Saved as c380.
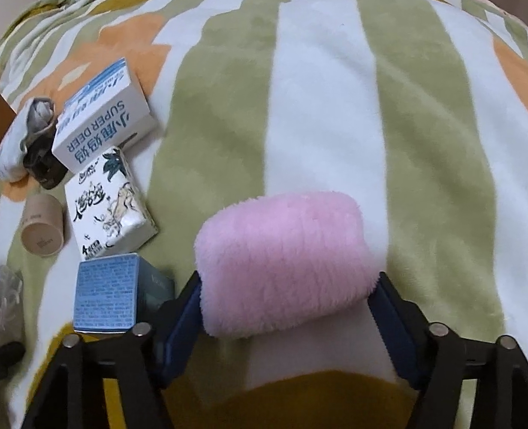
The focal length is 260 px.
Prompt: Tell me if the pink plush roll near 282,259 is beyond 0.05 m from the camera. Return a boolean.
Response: True

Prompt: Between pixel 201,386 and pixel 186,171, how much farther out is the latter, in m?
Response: 0.050 m.

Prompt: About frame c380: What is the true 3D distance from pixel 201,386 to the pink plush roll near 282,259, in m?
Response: 0.070 m.

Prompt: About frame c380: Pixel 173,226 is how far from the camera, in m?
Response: 0.136 m.

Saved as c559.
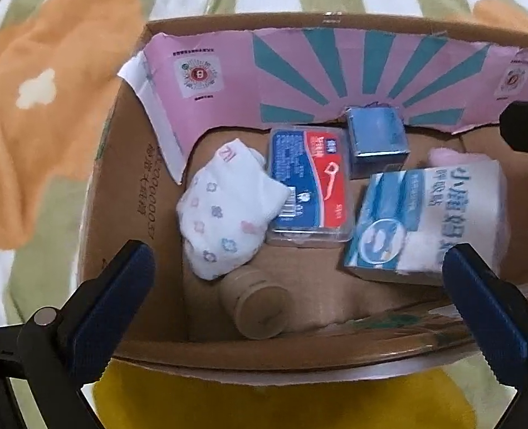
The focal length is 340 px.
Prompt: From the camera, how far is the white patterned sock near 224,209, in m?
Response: 0.180 m.

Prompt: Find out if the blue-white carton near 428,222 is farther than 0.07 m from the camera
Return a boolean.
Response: True

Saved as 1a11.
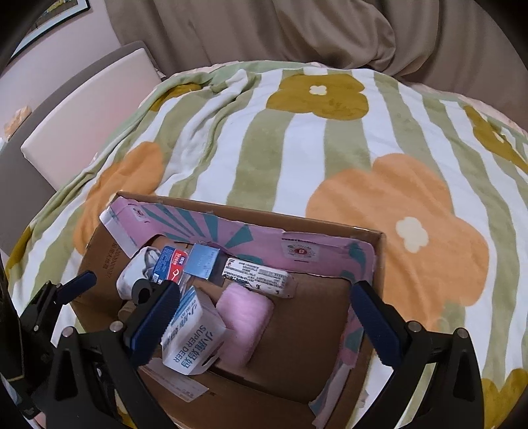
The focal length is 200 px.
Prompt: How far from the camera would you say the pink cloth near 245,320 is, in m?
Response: 0.173 m.

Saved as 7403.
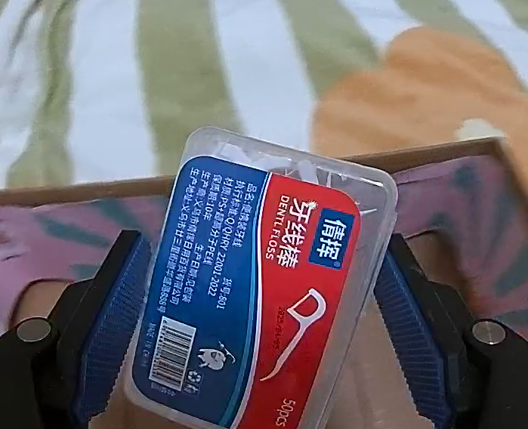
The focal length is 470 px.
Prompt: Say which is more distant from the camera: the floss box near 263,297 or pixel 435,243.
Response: Pixel 435,243.

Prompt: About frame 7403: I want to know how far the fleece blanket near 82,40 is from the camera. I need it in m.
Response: 0.398 m.

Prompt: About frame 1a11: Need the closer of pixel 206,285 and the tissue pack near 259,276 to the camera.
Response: The tissue pack near 259,276.

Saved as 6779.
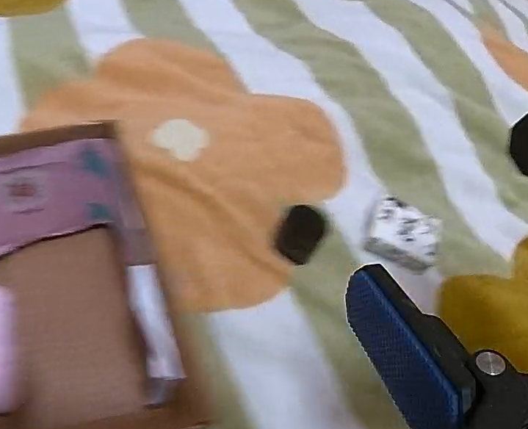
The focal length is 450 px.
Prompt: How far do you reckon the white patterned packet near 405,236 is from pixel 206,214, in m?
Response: 0.159 m.

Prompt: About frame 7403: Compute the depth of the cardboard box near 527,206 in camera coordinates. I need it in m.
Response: 0.214 m.

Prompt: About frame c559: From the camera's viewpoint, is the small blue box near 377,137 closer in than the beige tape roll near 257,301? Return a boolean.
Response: False

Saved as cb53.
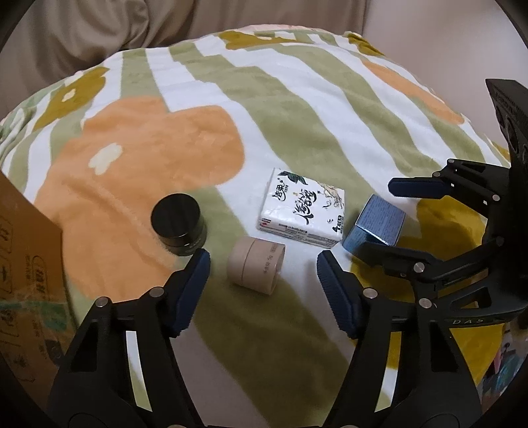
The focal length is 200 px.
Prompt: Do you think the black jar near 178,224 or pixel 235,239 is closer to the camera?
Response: The black jar near 178,224.

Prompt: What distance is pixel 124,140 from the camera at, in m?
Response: 0.167 m.

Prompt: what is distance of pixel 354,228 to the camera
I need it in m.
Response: 0.122 m.

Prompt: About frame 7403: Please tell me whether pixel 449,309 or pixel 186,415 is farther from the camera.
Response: Pixel 186,415.

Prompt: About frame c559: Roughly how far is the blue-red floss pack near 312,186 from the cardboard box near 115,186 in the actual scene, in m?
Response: 0.114 m.

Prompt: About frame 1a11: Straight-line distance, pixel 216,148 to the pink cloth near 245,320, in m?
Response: 0.326 m.

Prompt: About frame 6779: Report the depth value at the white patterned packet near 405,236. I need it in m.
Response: 0.354 m.

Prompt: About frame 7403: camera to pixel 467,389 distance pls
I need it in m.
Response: 0.072 m.

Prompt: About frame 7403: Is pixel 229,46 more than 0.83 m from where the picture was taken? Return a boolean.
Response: False

